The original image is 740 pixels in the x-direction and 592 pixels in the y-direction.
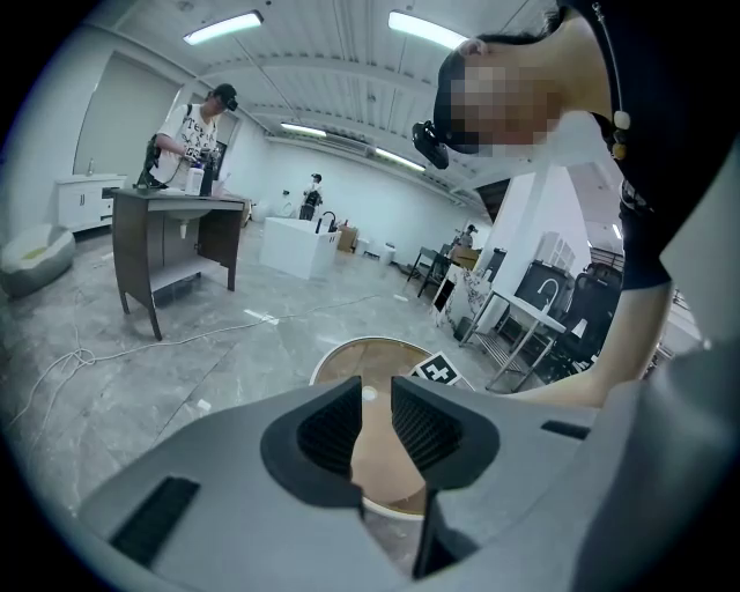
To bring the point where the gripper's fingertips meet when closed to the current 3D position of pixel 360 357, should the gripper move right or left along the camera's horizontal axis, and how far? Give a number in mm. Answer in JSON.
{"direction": "left", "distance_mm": 55}

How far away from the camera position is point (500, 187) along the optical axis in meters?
2.644

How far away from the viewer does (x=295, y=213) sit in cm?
448.7

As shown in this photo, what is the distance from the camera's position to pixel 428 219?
4595mm

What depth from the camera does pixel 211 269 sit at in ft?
4.426

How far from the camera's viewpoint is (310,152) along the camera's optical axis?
3909 mm

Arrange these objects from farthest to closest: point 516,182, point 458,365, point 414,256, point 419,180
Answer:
1. point 414,256
2. point 419,180
3. point 516,182
4. point 458,365

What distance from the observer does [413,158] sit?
10.735 feet

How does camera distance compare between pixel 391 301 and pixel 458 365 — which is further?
pixel 391 301

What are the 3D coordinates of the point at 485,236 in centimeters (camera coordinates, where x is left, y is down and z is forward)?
(-342.9, -170.2, 463.3)

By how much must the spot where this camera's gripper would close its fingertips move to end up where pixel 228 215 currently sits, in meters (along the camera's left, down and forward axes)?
(1.066, -0.619, 0.897)

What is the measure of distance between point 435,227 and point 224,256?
488.8 centimetres

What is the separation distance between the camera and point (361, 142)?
3235 millimetres

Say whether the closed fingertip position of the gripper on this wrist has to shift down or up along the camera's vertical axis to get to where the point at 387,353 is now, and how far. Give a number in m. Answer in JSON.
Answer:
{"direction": "down", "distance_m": 0.198}

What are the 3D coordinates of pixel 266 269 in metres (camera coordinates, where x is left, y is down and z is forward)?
(1.221, -0.259, 1.829)

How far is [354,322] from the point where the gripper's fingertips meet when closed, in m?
1.462

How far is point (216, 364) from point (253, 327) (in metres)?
0.365

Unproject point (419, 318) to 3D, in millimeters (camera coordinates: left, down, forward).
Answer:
(-590, 330, 2133)

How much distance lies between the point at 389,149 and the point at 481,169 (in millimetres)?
2056

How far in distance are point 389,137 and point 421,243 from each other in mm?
2898

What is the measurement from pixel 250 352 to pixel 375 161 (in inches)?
191.39

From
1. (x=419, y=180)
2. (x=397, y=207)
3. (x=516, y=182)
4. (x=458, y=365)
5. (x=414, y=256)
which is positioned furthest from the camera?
(x=414, y=256)

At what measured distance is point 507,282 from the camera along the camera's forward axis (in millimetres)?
1772

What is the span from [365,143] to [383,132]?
0.678m

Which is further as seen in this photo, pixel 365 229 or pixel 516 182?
pixel 365 229

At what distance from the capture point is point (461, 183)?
3413mm
